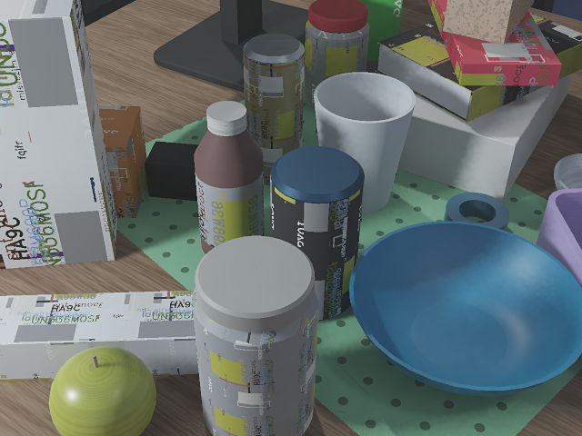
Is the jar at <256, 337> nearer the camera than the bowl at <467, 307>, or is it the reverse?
the jar
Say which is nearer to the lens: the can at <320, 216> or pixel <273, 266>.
pixel <273, 266>
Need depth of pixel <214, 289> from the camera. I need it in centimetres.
42.3 cm
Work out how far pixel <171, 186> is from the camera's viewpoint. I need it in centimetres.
69.0 cm
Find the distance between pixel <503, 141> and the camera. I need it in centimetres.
66.5 cm
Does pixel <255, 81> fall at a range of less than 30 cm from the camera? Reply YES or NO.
NO
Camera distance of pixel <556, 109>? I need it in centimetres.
81.8 cm
